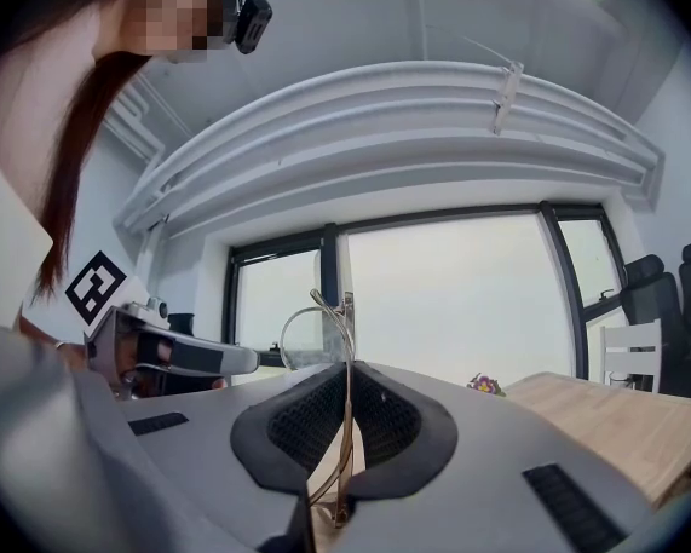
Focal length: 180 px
(1) How far is the spot at pixel (264, 366) from where the picture was taken? In mm, please. No need to be exact. Format: JSON
Solution: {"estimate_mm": 1155}
(2) For this image, determine the depth of the spot at pixel (211, 184). In mm, please. No need to be exact. Format: JSON
Solution: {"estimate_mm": 950}
(3) Which is the more faraway one, the spot at pixel (409, 322) or the spot at pixel (268, 297)? Format: JSON
Solution: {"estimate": "spot at pixel (268, 297)"}
